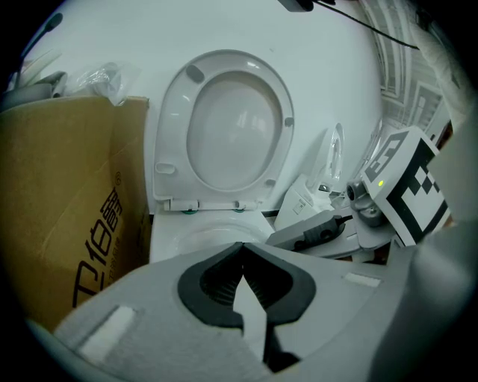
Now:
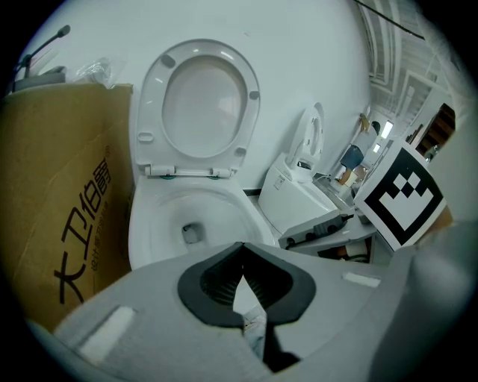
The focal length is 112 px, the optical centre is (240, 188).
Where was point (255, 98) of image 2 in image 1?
[289, 125]
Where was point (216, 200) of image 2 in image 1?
[240, 233]
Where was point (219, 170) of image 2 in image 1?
[246, 203]
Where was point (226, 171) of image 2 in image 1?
[253, 204]
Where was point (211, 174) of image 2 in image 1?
[237, 207]
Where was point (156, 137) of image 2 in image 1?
[178, 169]
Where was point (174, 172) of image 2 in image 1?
[197, 207]
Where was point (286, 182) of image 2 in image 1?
[307, 207]
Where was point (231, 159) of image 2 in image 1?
[259, 190]
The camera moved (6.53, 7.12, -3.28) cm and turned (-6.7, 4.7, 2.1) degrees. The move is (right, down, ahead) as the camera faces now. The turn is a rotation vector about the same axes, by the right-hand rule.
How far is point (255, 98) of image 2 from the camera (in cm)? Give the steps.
In image 1: (289, 125)
Lens distortion: too large to triangulate
Depth by eye ≈ 30.9 cm
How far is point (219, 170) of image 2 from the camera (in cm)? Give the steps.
In image 1: (246, 203)
Lens distortion: small
Without the rotation = (246, 203) rotated by (6.7, -4.7, -2.1) degrees = (237, 190)
Disparity in y = 190 - 170 = 20 px
Pixels from centre = 190 - 188 = 2 px
Depth = (focal length * move down - pixels from centre * move ahead) / disparity = (112 * 7.12 - 2 * (-3.28)) / 20 = (797.44 - (-6.56)) / 20 = 804 / 20 = 40.2 cm
